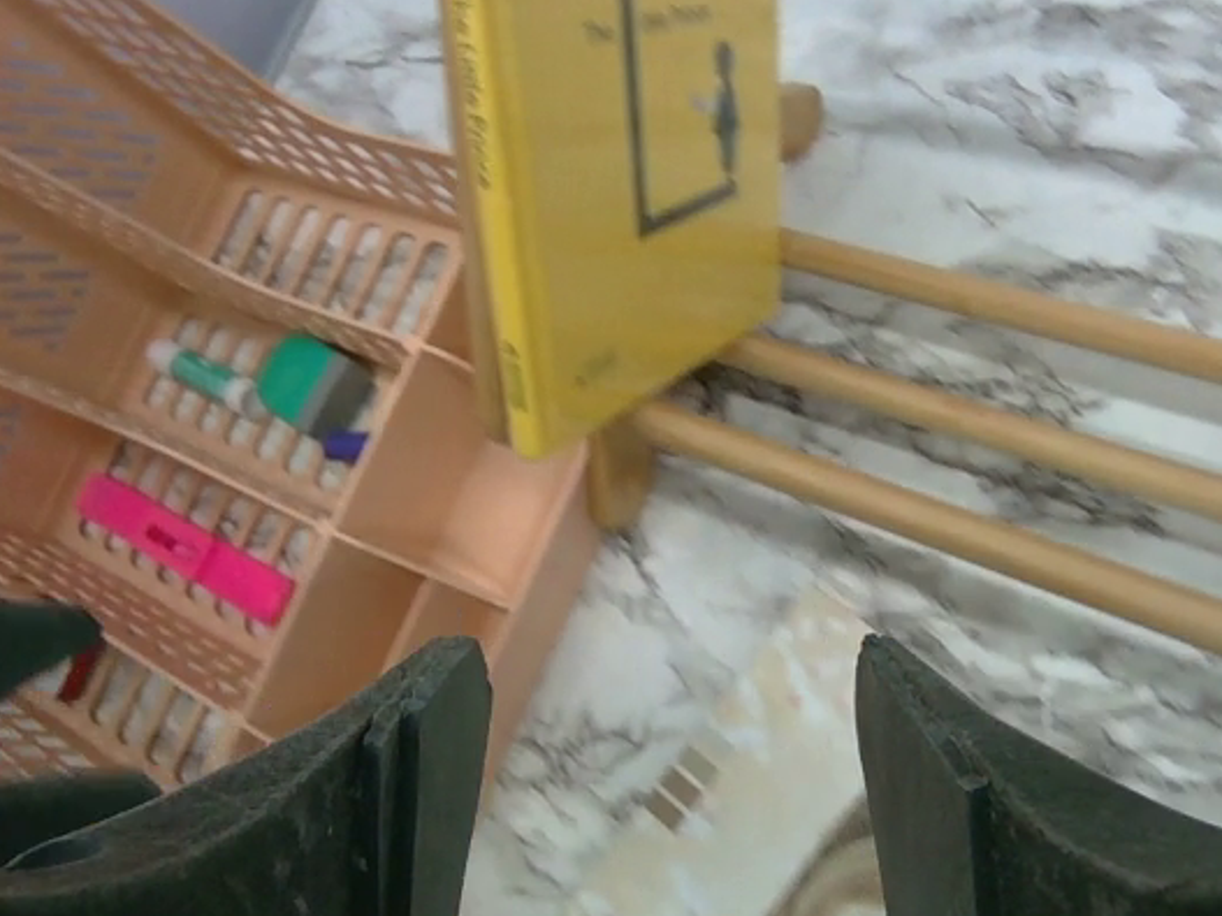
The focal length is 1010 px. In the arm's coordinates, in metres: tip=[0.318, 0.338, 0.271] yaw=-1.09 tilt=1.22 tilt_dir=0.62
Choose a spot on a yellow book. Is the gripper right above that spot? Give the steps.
Yellow book: at (613, 70)
Where the gripper would land: (927, 780)
Gap right in the picture: about -0.050 m
Gap up in the picture: about 0.190 m
Picture right, in the arm's axes = (cos(yaw), sin(yaw)) = (cos(-1.09), sin(-1.09)) = (0.462, -0.887)
Picture up, in the arm's axes = (-sin(yaw), cos(yaw)) = (0.887, 0.462)
Move = gap right * picture right + gap up * picture up = -0.050 * (0.462, -0.887) + 0.190 * (0.887, 0.462) = (0.145, 0.132) m
New position = tip + move = (0.318, 0.338) + (0.145, 0.132) = (0.463, 0.470) m
Length of the move = sqrt(0.145^2 + 0.132^2) = 0.196 m
Lined up (within 0.02 m)? 0.196 >= 0.02, so no
